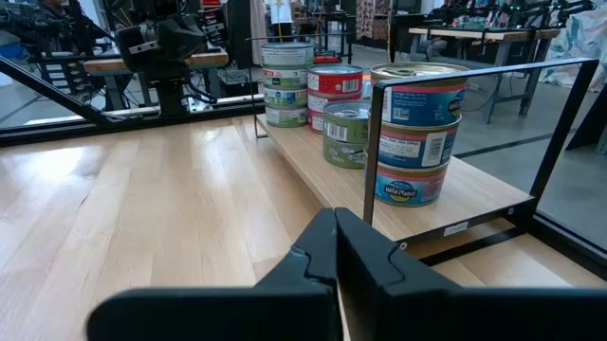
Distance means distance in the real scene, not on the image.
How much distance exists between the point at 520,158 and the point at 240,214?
2.23 meters

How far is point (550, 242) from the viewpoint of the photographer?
0.975ft

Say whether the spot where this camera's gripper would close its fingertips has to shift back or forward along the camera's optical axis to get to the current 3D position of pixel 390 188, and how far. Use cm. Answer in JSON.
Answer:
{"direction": "forward", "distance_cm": 17.9}

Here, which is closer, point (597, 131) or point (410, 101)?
point (410, 101)

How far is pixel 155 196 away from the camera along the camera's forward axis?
38.9cm

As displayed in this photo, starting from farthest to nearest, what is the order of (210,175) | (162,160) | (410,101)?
(162,160) → (210,175) → (410,101)

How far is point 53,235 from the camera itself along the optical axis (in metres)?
0.33

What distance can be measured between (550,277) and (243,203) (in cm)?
30.7

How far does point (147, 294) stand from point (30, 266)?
358 mm

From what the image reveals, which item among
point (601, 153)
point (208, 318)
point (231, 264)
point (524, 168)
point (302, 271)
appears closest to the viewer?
point (208, 318)

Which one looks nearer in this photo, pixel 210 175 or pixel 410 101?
pixel 410 101

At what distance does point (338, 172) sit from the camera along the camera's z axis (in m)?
0.34

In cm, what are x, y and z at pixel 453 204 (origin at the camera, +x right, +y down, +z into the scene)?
(14.1, 3.3, 28.5)

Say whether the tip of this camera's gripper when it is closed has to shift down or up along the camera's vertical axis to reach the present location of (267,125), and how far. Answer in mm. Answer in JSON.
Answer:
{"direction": "up", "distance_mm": 87}

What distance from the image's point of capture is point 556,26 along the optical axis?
9.578 feet

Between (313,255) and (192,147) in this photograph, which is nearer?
(313,255)

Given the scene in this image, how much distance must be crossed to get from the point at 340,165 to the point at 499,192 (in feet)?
0.53

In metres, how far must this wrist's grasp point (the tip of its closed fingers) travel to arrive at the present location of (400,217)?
0.18

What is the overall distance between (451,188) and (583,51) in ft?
15.67

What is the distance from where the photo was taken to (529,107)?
3.00m

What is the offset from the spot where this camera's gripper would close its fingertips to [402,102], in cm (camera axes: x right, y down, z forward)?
(7.2, -7.3, 14.2)

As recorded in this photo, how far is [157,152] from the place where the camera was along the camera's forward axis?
0.51 meters

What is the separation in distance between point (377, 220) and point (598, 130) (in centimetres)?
294.4

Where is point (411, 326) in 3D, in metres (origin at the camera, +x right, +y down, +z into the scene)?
(0.016, 0.023, 0.045)

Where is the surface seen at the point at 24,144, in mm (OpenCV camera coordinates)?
(-527, -47, 576)

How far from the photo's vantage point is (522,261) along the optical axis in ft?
0.90

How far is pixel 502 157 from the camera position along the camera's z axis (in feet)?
6.67
